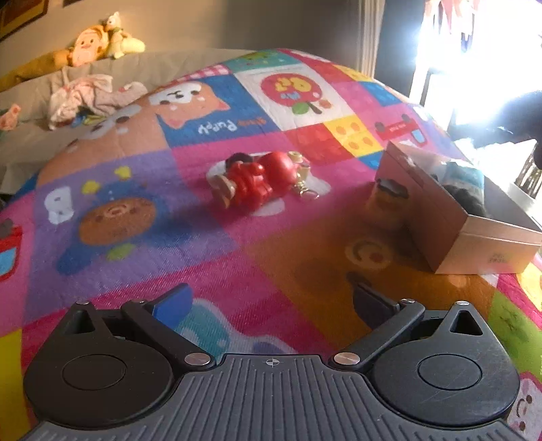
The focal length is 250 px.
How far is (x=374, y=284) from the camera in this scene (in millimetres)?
192

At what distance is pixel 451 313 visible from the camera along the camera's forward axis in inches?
2.84

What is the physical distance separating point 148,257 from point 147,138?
0.204 m

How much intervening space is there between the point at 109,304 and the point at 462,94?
3.280 m

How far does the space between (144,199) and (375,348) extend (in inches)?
10.12

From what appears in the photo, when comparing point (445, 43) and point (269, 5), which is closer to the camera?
point (269, 5)

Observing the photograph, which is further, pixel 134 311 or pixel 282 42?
pixel 282 42

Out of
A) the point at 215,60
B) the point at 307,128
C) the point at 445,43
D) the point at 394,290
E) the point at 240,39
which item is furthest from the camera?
the point at 445,43

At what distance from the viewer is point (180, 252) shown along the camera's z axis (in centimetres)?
19.6

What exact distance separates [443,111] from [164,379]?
3476 mm

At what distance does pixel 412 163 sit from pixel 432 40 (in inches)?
140.07

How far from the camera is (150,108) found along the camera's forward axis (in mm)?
345

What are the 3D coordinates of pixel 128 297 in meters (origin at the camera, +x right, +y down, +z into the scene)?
(-0.099, 0.051, 0.150)

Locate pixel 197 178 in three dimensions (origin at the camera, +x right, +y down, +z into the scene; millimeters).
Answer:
(-91, -55, 298)

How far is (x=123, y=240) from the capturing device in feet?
0.639

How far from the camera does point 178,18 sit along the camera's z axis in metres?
0.978

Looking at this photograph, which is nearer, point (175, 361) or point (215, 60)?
point (175, 361)

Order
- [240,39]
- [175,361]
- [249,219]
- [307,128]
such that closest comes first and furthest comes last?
[175,361] → [249,219] → [307,128] → [240,39]

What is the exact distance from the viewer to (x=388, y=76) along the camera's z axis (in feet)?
3.281

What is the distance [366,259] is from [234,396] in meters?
0.192

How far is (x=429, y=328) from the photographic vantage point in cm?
7.5

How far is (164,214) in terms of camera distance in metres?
0.233

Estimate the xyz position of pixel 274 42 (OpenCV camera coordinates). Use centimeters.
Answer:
(1.3, -98.6, 112.5)
